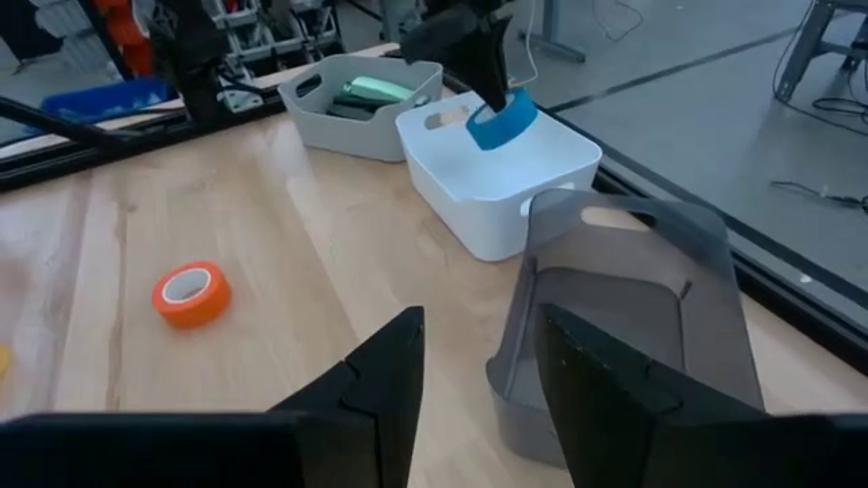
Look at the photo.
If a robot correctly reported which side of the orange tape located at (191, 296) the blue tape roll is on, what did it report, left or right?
Right

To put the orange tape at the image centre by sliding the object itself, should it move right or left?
Right

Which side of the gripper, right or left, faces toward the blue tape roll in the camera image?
Right

